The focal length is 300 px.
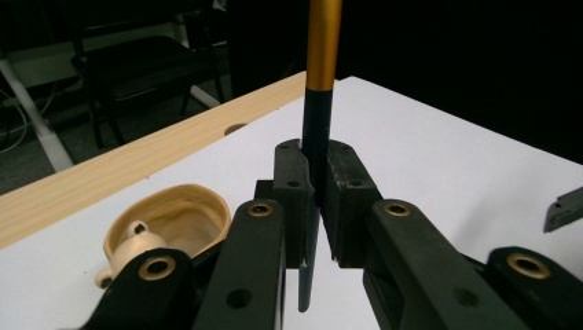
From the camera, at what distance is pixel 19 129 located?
1424 mm

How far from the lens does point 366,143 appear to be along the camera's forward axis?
395mm

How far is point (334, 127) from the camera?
16.56 inches

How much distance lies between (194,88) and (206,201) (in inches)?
64.70

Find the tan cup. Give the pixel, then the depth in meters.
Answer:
(175, 220), 0.225 meters

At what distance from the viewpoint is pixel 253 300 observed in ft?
0.158

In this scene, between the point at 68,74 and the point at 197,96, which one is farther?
the point at 197,96

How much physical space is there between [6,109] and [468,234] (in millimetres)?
1925

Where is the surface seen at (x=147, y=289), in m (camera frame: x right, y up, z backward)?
(-0.026, -0.022, -0.053)

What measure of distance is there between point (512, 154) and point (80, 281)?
0.500 metres

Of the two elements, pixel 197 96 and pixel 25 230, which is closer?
pixel 25 230

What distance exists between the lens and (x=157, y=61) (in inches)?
42.60

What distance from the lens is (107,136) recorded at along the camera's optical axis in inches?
55.62

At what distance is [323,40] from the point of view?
82mm

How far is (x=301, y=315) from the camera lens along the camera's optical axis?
22.5 cm

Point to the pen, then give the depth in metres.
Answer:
(323, 41), 0.082 metres

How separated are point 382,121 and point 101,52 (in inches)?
43.98

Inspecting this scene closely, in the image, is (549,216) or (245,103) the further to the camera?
(245,103)

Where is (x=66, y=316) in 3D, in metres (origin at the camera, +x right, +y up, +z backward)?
(-0.164, -0.111, -0.216)
